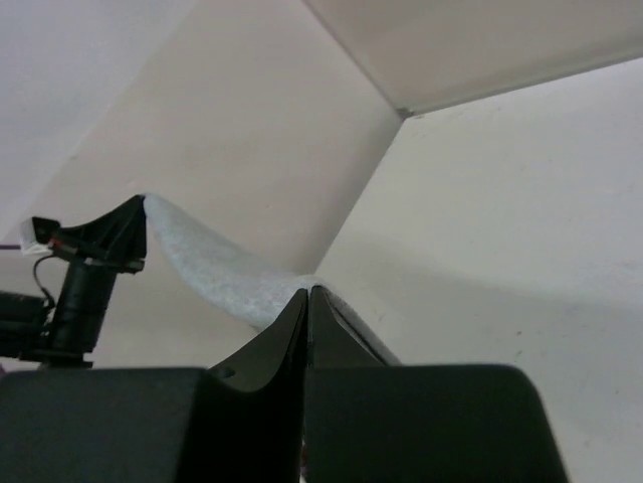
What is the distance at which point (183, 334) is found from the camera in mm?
866

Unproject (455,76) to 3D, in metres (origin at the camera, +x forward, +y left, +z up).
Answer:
(0.899, -0.303, 0.385)

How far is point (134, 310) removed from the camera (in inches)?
31.68

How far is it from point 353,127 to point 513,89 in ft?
1.340

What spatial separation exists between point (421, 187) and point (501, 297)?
0.338m

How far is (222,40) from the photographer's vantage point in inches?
33.74

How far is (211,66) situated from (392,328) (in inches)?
26.02

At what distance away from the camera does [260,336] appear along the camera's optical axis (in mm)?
99

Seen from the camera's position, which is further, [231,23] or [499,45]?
[231,23]

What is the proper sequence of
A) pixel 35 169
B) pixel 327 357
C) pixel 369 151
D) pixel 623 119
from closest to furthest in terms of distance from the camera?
1. pixel 327 357
2. pixel 623 119
3. pixel 35 169
4. pixel 369 151

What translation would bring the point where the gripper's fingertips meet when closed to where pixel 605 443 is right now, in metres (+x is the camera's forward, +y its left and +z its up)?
(0.235, -0.283, -0.176)

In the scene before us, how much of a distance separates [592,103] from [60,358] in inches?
32.98

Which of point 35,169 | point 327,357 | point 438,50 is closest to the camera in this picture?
point 327,357

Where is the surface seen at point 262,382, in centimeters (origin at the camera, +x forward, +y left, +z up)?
(6.7, 1.0, -2.3)

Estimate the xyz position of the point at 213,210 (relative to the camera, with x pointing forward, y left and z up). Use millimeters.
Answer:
(880, 244, 76)

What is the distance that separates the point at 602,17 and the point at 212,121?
28.88 inches

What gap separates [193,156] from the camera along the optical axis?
846 millimetres

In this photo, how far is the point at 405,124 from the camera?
1027 mm

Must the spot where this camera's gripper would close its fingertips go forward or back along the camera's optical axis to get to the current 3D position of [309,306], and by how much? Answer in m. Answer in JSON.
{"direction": "back", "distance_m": 0.023}

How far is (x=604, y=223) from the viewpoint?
503 mm

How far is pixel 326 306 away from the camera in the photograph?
123 mm

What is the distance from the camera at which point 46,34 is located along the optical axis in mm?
679

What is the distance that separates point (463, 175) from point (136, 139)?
0.645 meters

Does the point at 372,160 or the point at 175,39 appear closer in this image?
the point at 175,39

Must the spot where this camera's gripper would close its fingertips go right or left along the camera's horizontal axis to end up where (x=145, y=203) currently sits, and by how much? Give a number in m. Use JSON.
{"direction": "left", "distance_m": 0.213}

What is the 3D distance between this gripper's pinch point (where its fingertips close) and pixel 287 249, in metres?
0.846
